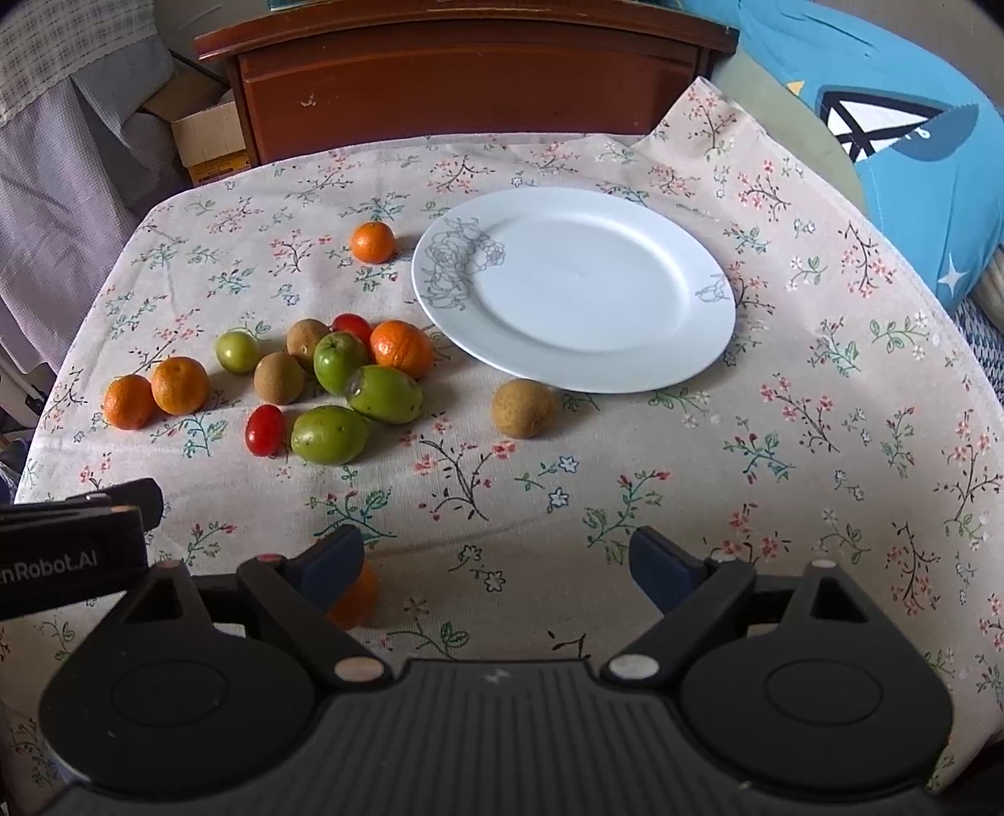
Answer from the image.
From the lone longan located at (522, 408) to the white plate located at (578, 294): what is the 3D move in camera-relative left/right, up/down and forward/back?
Right: 1.5 in, then up: 2.8 in, then forward: 2.7 in
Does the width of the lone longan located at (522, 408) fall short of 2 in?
Yes
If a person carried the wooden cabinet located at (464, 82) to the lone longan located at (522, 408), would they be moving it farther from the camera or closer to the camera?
Closer
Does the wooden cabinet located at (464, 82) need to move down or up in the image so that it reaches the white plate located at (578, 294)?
Down
